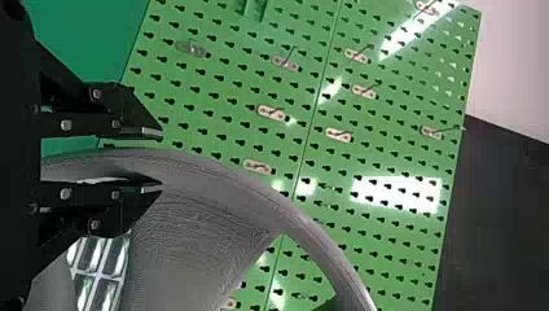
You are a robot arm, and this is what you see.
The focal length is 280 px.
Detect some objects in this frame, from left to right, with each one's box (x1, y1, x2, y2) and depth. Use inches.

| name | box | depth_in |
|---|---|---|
| green pegboard | [104, 0, 480, 311] | 31.1 |
| metal pegboard hook | [243, 159, 273, 175] | 28.6 |
| metal pegboard hook | [258, 105, 287, 122] | 29.4 |
| metal pegboard hook | [272, 45, 300, 73] | 30.1 |
| metal pegboard hook | [326, 128, 353, 143] | 30.8 |
| metal pegboard hook | [344, 44, 375, 65] | 32.2 |
| metal pegboard hook | [352, 84, 381, 100] | 31.9 |
| metal pegboard hook | [421, 124, 466, 140] | 33.3 |

